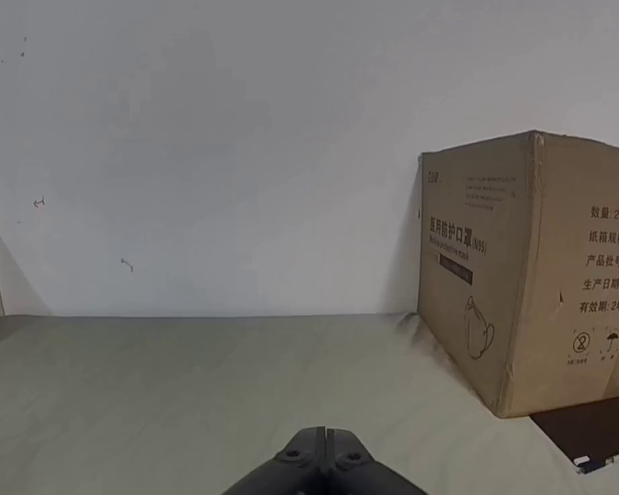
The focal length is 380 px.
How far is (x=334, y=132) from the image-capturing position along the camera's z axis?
1.089 meters

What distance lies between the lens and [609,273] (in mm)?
531

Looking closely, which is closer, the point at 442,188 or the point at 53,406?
the point at 53,406

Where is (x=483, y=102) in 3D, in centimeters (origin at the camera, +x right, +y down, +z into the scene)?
(54.3, -46.5, 107.1)

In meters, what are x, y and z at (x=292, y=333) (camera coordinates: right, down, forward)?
(-0.048, 0.229, 1.007)

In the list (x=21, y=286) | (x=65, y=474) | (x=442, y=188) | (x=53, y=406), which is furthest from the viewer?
(x=21, y=286)

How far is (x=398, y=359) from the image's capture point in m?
0.838

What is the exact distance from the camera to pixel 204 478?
45.7cm

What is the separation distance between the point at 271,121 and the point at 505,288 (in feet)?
2.589

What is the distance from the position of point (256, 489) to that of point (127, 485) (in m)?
0.505

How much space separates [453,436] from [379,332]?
1.574 ft

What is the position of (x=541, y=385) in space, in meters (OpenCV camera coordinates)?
(0.414, 0.241, 0.568)

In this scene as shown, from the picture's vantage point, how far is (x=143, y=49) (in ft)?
3.373

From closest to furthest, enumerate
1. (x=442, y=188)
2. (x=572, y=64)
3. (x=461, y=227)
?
(x=461, y=227), (x=442, y=188), (x=572, y=64)

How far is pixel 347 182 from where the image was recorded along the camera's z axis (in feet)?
3.655

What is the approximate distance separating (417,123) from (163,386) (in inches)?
38.55

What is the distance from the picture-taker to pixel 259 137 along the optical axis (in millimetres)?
1087

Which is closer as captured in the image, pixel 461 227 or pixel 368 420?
pixel 368 420

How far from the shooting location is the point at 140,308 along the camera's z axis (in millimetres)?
1160

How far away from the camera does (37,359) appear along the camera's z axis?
795mm

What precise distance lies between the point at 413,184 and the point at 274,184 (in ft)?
1.363

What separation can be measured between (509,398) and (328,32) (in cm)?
106.0

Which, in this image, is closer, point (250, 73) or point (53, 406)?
point (53, 406)
